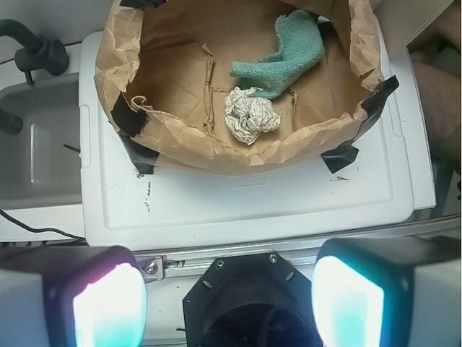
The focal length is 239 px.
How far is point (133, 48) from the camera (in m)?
0.203
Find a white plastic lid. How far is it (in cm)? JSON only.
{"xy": [246, 195], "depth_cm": 28.8}
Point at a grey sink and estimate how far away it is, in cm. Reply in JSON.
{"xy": [35, 145], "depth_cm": 36.6}
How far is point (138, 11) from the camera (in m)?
0.199
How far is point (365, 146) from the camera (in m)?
0.289
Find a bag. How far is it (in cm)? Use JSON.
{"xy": [187, 141], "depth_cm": 16.9}
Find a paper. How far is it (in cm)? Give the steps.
Pixel: (249, 115)
Opposite edges: (227, 126), (269, 100)
Apparent span = √((269 − 227)² + (126 − 100)²) = 49 px
Physical span ≈ 5.7 cm
Depth = focal length × physical span ÷ apparent span = 239 × 5.7 ÷ 49 = 27.8 cm
